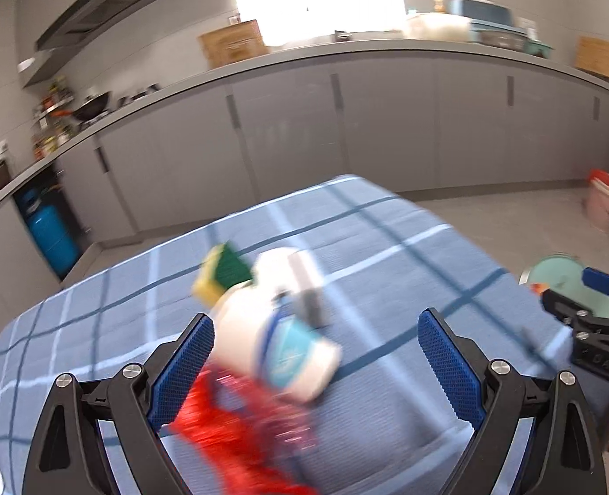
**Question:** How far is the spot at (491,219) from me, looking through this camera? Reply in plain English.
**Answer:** Roughly 41.5 in from the viewpoint.

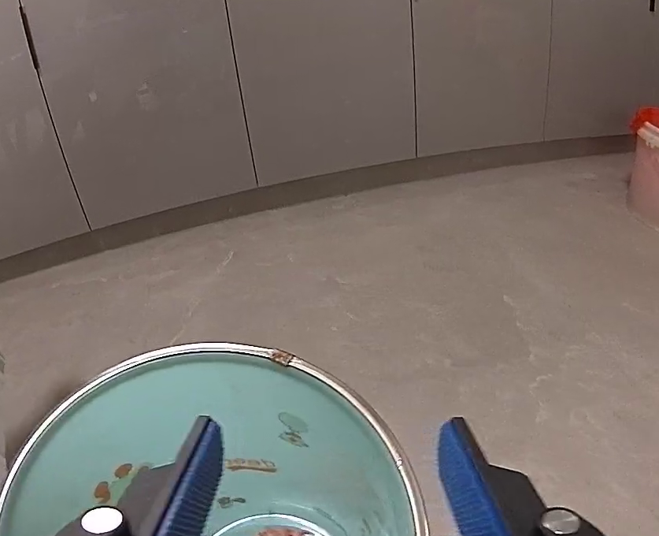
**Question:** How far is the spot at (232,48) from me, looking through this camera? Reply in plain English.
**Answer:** Roughly 37.2 in from the viewpoint.

